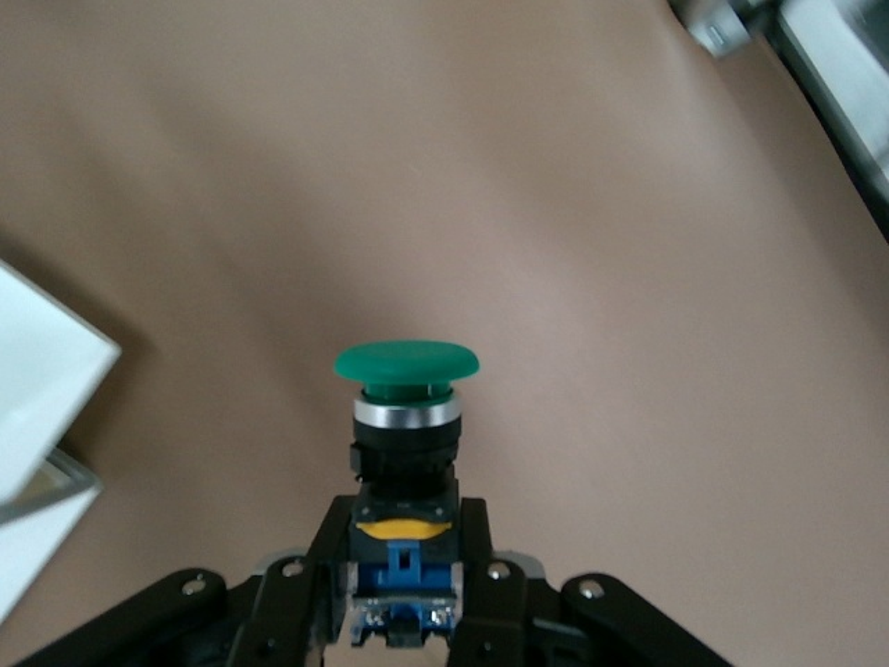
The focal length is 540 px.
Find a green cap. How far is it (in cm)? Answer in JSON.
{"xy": [399, 371], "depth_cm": 13.8}
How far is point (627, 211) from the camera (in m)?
0.394
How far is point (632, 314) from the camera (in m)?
0.395
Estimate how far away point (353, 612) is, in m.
0.130
